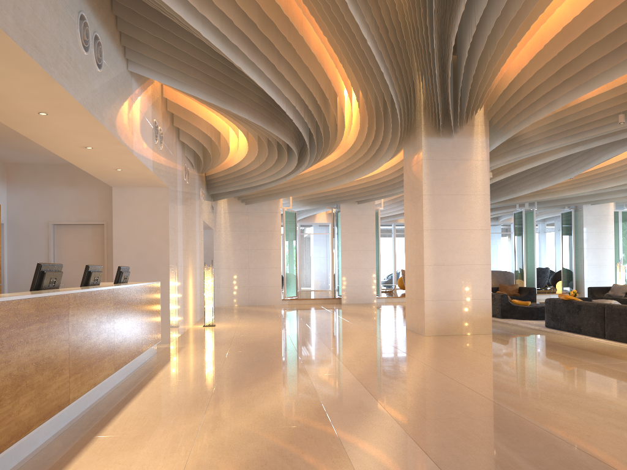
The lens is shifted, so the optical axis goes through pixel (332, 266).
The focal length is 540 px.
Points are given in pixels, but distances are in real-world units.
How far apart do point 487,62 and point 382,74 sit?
135cm

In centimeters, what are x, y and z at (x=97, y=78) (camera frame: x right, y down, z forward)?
(-218, -174, 502)

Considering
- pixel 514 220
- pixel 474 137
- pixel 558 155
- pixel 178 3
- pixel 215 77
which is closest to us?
pixel 178 3

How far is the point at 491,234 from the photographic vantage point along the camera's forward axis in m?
28.0

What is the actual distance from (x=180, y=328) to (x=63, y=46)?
670 centimetres

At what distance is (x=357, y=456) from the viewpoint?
11.3ft

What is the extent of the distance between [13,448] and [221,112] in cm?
721

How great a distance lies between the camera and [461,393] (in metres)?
5.15

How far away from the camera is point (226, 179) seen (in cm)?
1502

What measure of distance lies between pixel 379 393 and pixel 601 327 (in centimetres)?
532

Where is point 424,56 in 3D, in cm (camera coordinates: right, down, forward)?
(113, -260, 672)

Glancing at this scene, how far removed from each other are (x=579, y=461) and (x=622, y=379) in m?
2.85

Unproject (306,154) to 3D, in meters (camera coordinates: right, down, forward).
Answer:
(-0.56, -2.41, 11.72)

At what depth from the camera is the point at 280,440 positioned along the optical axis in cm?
377

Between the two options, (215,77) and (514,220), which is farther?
(514,220)

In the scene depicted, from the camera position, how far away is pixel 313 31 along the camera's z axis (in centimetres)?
684

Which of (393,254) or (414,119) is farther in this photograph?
(393,254)

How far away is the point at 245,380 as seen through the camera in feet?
19.2

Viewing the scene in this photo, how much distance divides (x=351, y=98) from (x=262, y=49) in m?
3.39

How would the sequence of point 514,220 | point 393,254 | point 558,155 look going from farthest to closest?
point 393,254 → point 514,220 → point 558,155

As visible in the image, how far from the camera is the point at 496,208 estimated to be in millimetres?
22633

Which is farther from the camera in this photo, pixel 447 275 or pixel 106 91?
pixel 447 275

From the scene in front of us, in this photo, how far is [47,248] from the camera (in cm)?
896
